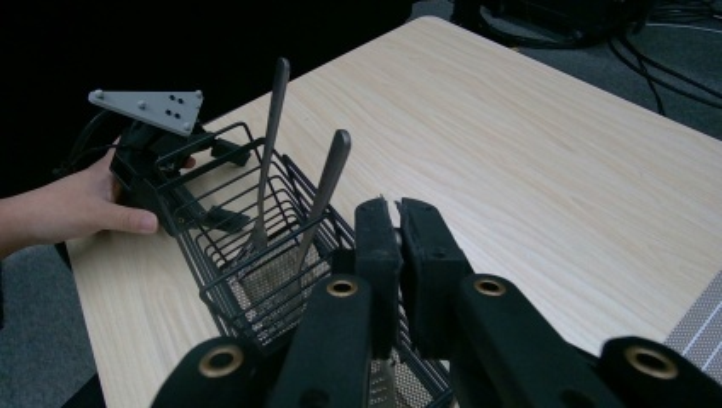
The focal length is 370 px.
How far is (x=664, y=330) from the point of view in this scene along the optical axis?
0.275m

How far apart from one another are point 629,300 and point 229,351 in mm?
335

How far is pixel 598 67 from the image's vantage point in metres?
1.452

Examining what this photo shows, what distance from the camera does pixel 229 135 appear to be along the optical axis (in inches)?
18.72

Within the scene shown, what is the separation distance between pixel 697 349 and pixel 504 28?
5.612 feet

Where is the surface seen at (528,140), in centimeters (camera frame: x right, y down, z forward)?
(18.7, -7.1, 41.0)

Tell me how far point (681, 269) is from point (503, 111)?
0.237 meters

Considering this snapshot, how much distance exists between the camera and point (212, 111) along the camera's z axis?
1.149 meters

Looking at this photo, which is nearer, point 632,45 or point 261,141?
point 261,141

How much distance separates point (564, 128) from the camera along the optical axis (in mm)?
415

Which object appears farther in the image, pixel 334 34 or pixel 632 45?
pixel 632 45

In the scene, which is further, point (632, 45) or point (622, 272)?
point (632, 45)

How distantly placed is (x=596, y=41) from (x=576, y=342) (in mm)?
1692

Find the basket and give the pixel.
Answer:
[256,272]

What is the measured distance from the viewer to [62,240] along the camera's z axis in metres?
0.335

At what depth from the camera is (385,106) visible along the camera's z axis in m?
0.474

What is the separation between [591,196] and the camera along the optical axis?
0.355 metres

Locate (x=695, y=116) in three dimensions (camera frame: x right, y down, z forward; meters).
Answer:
(1.126, -0.293, 1.235)
